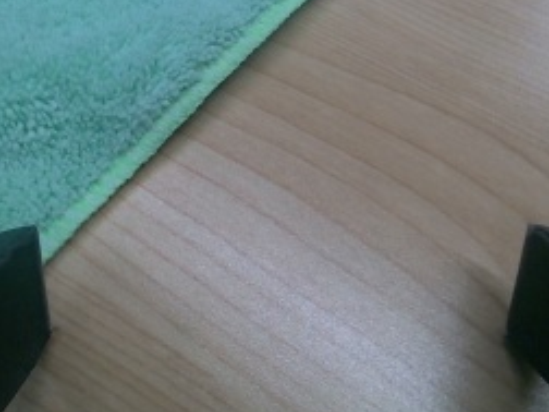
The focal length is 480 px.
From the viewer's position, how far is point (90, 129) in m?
0.117

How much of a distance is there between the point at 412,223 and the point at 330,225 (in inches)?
0.75

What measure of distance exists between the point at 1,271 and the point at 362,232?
7.4 cm

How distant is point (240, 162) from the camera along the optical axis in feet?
0.380

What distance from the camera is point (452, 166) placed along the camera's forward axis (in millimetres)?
119

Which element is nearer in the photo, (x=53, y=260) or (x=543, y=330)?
(x=543, y=330)

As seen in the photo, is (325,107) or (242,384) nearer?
(242,384)

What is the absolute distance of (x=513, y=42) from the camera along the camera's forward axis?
0.451 feet

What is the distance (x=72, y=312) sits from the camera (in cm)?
9.7

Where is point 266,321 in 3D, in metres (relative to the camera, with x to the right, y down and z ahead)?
(-0.002, 0.024, 0.099)

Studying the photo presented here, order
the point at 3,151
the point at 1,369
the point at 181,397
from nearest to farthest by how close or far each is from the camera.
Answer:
the point at 1,369 → the point at 181,397 → the point at 3,151

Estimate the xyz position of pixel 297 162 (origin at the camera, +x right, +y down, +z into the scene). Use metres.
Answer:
(0.005, -0.011, 0.117)

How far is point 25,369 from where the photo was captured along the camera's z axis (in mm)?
74

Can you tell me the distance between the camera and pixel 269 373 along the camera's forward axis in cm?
9.5

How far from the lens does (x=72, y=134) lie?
11.6cm

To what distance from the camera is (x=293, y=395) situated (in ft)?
0.306

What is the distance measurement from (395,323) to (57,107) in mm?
98

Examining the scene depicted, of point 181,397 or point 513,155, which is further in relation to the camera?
point 513,155

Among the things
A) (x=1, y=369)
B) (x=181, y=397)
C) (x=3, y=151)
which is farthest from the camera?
(x=3, y=151)

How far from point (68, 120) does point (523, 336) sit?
11.3 centimetres

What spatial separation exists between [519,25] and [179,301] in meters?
0.122

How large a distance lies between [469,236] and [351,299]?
0.031m

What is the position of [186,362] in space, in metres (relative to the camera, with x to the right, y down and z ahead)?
(-0.018, 0.032, 0.095)
